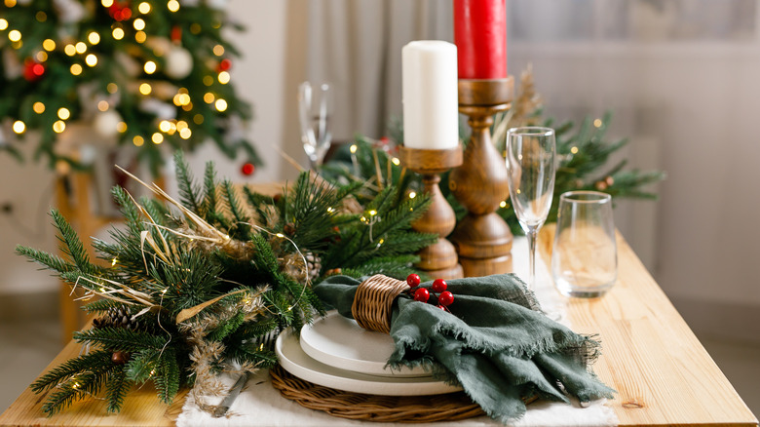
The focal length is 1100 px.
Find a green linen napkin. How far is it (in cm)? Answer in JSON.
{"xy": [486, 344], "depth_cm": 130.1}
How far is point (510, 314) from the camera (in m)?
1.367
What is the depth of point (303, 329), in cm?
142.4
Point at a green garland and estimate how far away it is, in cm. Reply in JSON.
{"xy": [215, 279], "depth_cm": 144.0}
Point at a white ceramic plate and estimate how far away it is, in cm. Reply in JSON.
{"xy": [351, 378], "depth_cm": 130.7}
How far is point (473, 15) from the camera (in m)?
1.725
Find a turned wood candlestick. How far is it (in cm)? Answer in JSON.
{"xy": [482, 180], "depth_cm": 171.5}
